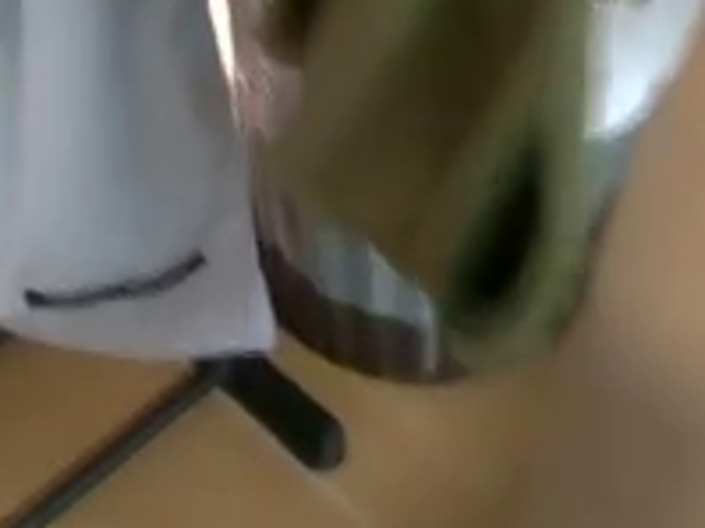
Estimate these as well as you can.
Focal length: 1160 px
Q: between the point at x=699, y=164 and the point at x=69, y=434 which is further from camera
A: The point at x=699, y=164 is more distant.
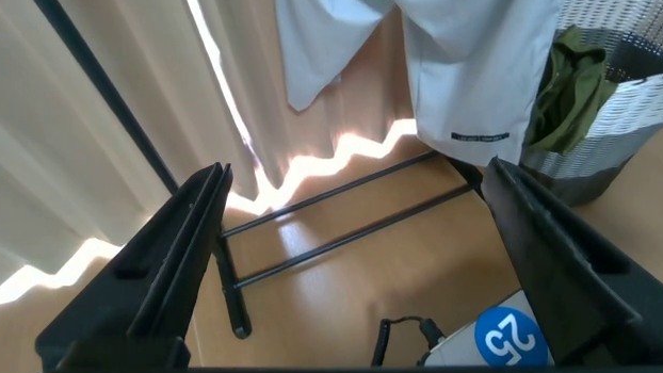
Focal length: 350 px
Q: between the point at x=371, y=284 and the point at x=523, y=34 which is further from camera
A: The point at x=371, y=284 is more distant.
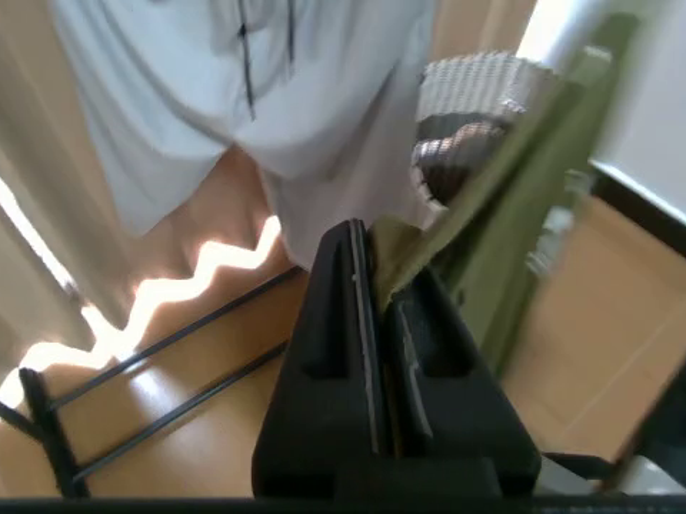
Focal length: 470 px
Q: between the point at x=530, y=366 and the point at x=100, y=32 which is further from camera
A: The point at x=530, y=366 is more distant.
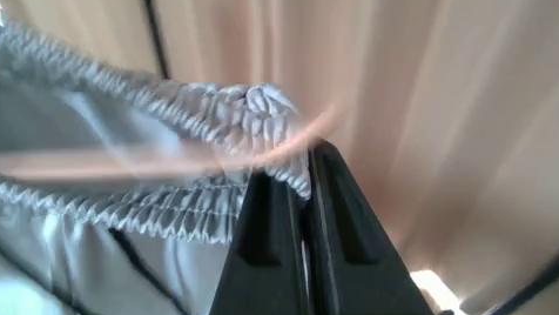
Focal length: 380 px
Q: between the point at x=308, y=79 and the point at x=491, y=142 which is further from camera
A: The point at x=308, y=79 is more distant.
